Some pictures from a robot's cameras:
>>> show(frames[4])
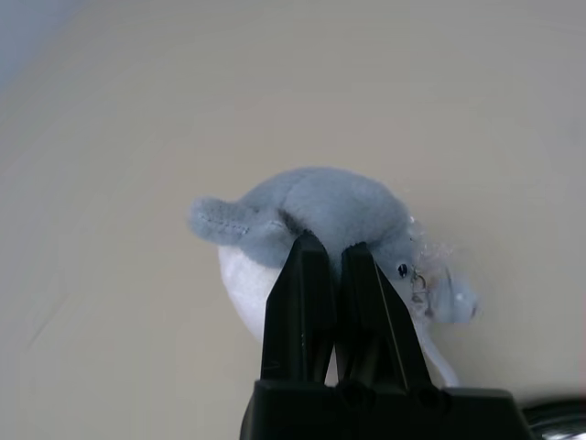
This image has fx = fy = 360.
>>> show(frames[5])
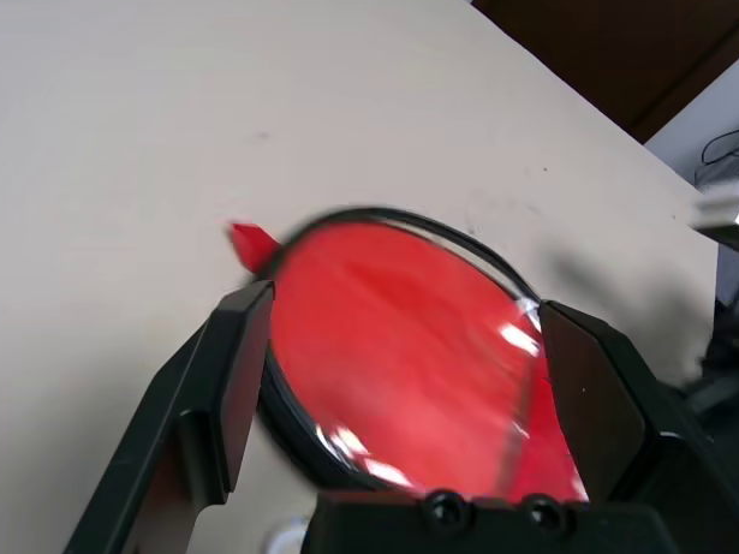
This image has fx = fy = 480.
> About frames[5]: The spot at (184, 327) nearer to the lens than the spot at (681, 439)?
nope
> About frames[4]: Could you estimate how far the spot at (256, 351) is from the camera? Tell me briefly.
8 in from the camera.
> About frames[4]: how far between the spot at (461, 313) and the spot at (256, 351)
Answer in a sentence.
My estimate is 5 in.
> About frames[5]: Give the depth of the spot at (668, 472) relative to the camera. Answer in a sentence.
It's roughly 3 in from the lens.
